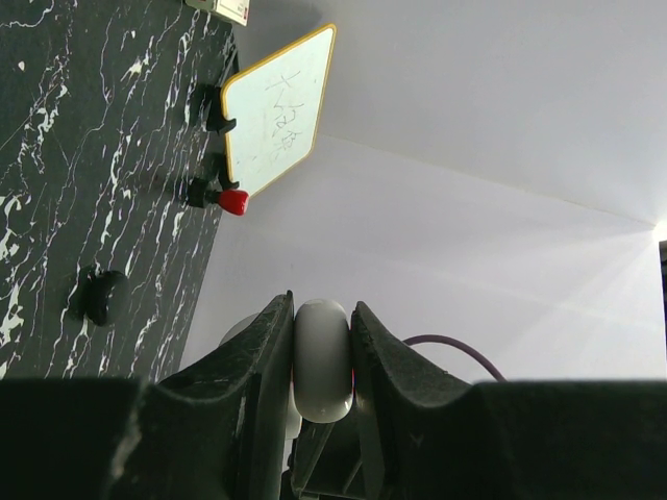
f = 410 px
Question: Tell me how far into the scene the spot at [50, 16] sits, measured from the camera.
Options: 0.607 metres | 0.993 metres | 0.371 metres | 0.227 metres
Answer: 0.227 metres

Question: Tell me how far into the scene the spot at [417, 263] sits, measured from the camera.
Options: 0.845 metres | 1.446 metres | 0.494 metres | 0.289 metres
Answer: 0.845 metres

Question: Tell me how far into the scene the spot at [79, 16] sits, measured from the camera.
Options: 0.432 metres | 1.283 metres | 0.251 metres | 0.745 metres
Answer: 0.251 metres

Question: Tell me how far into the scene the spot at [283, 96] sits, measured from the camera.
Options: 0.318 metres | 1.173 metres | 0.611 metres | 2.251 metres
Answer: 0.611 metres

Question: Tell me how far into the scene the spot at [589, 243] sits, measured from the camera.
Options: 0.556 metres | 0.898 metres
Answer: 0.898 metres

Question: Tell me how far into the scene the spot at [552, 353] sits, measured from the camera.
Options: 1.328 metres | 2.143 metres | 0.509 metres | 0.822 metres
Answer: 0.822 metres

Question: How far off is the spot at [552, 353] from the spot at [283, 96]?
Options: 1.122 metres | 0.716 metres
Answer: 0.716 metres

